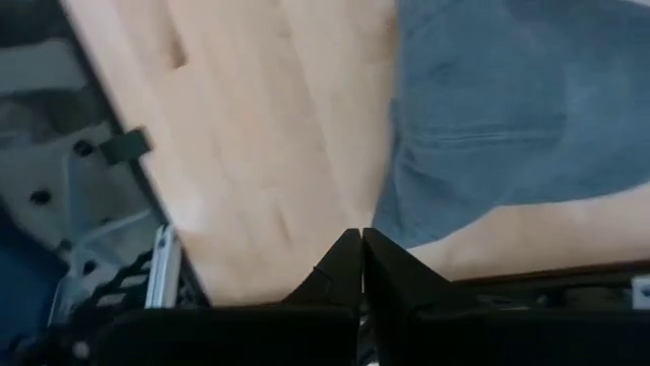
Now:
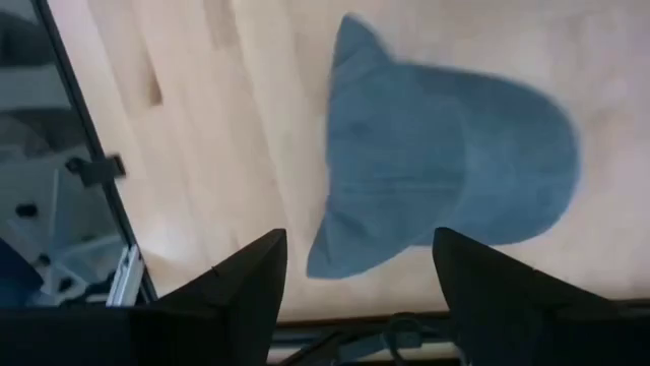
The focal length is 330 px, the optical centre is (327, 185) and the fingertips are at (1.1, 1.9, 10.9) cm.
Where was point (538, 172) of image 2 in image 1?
out of view
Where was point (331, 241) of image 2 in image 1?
[404, 206]
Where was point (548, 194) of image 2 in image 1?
out of view
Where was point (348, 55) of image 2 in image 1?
out of view
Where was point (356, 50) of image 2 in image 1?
out of view
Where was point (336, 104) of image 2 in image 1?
[415, 42]
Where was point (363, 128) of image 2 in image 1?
[449, 68]
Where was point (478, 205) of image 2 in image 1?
[579, 154]
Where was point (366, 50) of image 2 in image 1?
out of view
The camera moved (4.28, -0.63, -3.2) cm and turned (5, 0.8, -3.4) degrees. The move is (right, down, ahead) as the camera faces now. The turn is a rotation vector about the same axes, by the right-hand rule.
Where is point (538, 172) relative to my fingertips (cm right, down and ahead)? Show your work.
Same point in image 1: out of view, so can't triangulate
Depth ≈ 22.3 cm
Right of the camera = (x − centre x) × depth / focal length = (538 − 327) × 22.3 / 330 = 14.3 cm
Down from the camera = (y − centre y) × depth / focal length = (172 − 185) × 22.3 / 330 = -0.9 cm
From the fingertips = (right, down, depth) − fingertips = (14.3, -0.9, 22.3) − (1.1, 1.9, 10.9) = (13.2, -2.8, 11.4) cm
Is that point where the fingertips would close? no
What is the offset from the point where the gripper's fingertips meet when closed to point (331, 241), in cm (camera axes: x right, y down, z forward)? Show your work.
Same point in image 1: (404, 206)
Lens distortion: small
With the camera's turn undone = (404, 206) rotated by (-5, -0.8, 3.4) degrees = (398, 239)
Disparity in x = 398 − 331 = 67 px
Pixels from centre = 398 − 327 = 71 px
Depth = (focal length × move right − pixels from centre × move ahead) / disparity = (330 × 4.28 − 71 × (-3.2)) / 67 = (1412.4 − (-227.2)) / 67 = 1639.6 / 67 = 24.5 cm
Right of the camera = (x − centre x) × depth / focal length = (331 − 327) × 24.5 / 330 = 0.3 cm
Down from the camera = (y − centre y) × depth / focal length = (241 − 185) × 24.5 / 330 = 4.2 cm
From the fingertips = (right, down, depth) − fingertips = (0.3, 4.2, 24.5) − (1.1, 1.9, 10.9) = (-0.8, 2.3, 13.6) cm
Is that point where the fingertips would close? no
